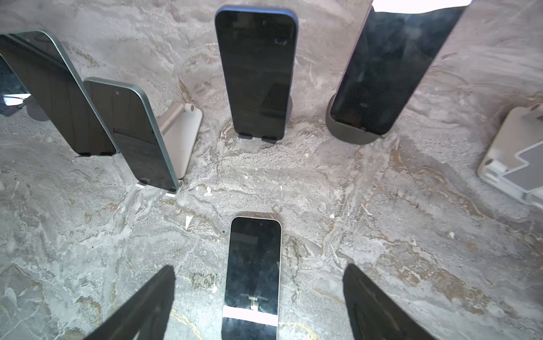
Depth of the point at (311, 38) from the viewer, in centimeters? 31.9 centimeters or so.
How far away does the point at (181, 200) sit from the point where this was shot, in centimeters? Roughly 28.8 centimeters.
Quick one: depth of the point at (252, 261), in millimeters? Maybe 248 millimeters.
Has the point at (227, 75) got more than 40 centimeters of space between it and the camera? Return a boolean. False
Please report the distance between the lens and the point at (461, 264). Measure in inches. It's about 8.9 inches away.
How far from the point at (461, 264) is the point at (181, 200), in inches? About 14.6 inches.
